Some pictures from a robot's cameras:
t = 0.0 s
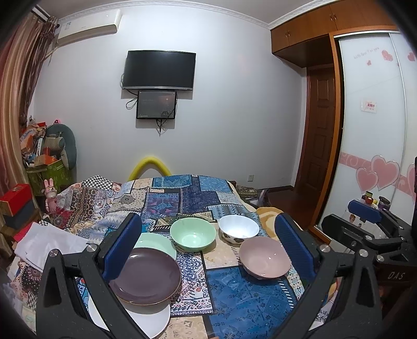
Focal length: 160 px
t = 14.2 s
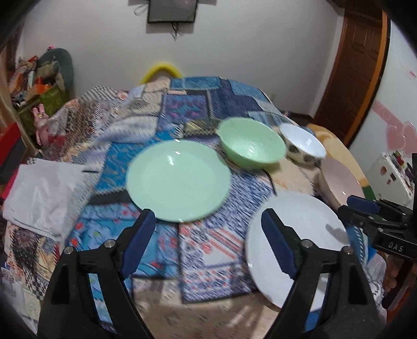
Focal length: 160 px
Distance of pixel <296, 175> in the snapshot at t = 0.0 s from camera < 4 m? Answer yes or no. Yes.
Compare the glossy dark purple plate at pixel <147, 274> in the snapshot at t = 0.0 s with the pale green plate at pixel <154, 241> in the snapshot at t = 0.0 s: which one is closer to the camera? The glossy dark purple plate is closer.
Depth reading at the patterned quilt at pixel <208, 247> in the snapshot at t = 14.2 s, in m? The patterned quilt at pixel <208, 247> in the snapshot at t = 14.2 s sits about 0.2 m away.
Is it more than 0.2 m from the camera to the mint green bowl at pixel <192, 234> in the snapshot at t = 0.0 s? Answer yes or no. Yes.
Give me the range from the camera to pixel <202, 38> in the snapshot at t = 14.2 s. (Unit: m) The camera is 1.0 m from pixel <202, 38> in the snapshot at t = 14.2 s.
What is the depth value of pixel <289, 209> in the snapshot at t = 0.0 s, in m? Around 1.8 m.
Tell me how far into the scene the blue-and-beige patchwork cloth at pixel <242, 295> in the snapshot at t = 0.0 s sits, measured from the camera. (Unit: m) Approximately 0.3 m.
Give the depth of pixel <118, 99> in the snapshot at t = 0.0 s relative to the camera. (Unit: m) Maybe 1.3 m.
